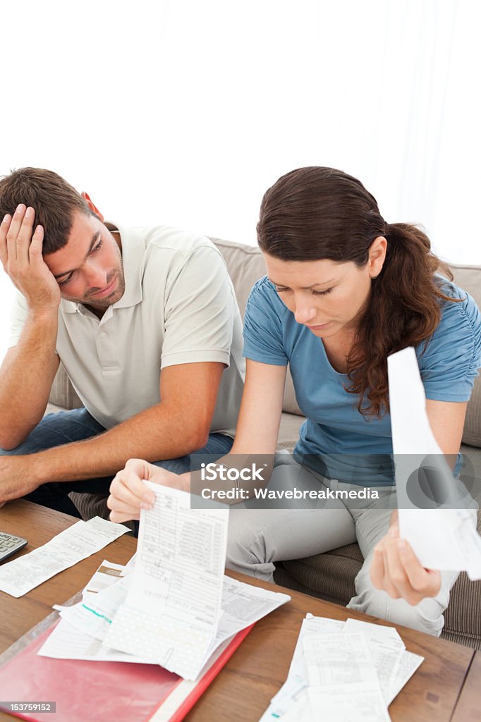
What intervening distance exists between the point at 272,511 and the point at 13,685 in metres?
0.63

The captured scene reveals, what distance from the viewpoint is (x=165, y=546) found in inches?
35.0

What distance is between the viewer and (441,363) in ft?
3.87

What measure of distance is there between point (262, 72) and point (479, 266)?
1.18m

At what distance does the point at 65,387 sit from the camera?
2184 millimetres

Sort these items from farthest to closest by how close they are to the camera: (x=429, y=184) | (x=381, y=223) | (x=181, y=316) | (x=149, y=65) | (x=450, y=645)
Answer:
(x=149, y=65) > (x=429, y=184) > (x=181, y=316) > (x=381, y=223) > (x=450, y=645)

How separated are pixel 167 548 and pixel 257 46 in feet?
6.91

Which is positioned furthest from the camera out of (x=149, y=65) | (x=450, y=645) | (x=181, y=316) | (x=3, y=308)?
(x=3, y=308)

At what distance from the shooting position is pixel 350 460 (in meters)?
1.42

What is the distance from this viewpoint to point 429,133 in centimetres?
215

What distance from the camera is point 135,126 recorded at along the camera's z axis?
2830 mm

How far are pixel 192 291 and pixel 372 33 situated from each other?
1257mm

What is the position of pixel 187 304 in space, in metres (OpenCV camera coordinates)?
(-0.12, -0.13, 1.53)

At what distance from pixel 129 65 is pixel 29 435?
1822 millimetres

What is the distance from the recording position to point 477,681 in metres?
0.84

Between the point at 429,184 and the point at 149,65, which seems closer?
the point at 429,184

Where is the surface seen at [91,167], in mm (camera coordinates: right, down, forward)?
(-707, -917, 3041)

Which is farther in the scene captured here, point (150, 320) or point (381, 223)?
point (150, 320)

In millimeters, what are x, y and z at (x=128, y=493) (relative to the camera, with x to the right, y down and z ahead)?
(-168, 198, 958)

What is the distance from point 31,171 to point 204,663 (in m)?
1.08

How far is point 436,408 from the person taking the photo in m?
1.17

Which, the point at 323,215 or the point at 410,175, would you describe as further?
the point at 410,175

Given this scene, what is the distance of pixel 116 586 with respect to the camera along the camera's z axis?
1.02 m
